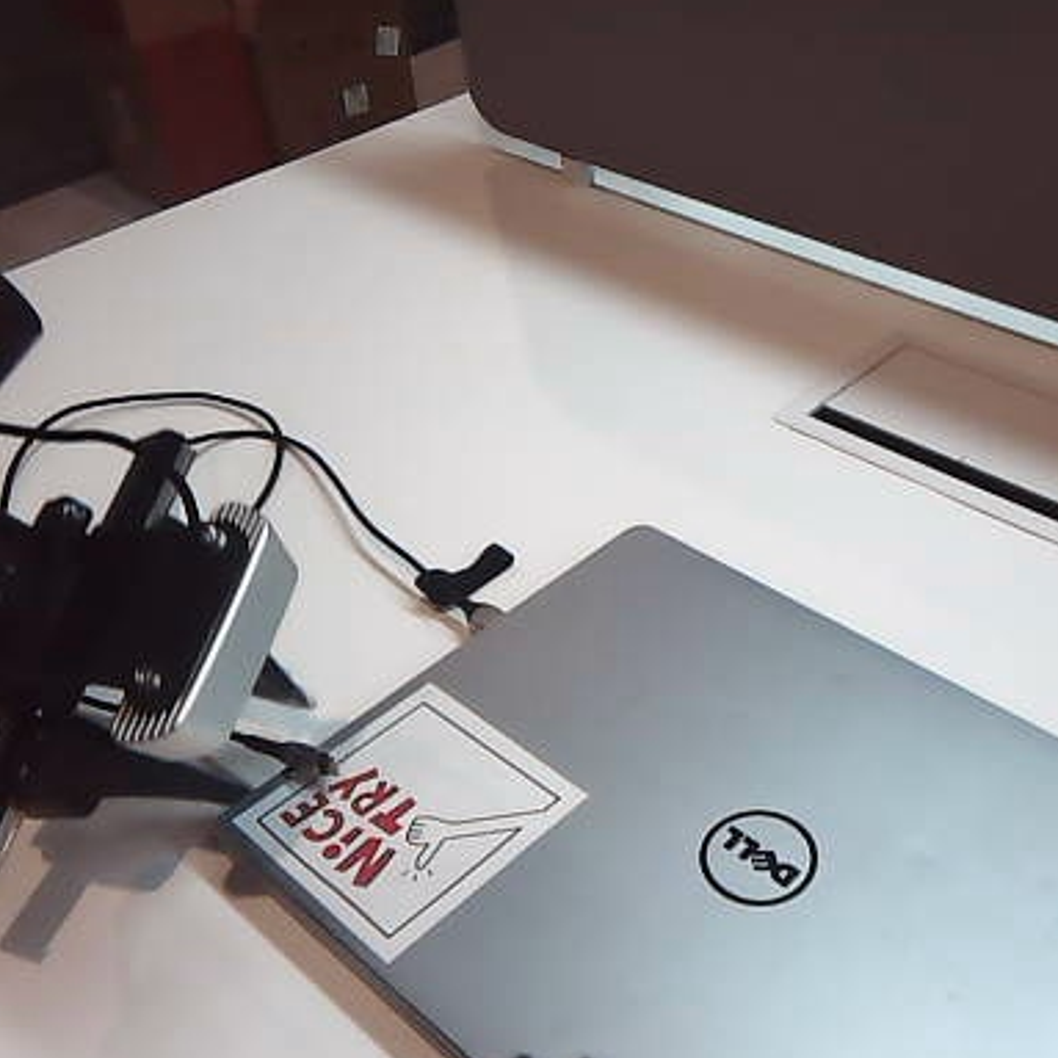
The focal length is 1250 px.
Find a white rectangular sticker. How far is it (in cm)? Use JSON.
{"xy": [429, 802], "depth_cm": 45.3}
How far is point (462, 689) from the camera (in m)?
0.496
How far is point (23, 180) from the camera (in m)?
2.863
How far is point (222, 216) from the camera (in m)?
0.881
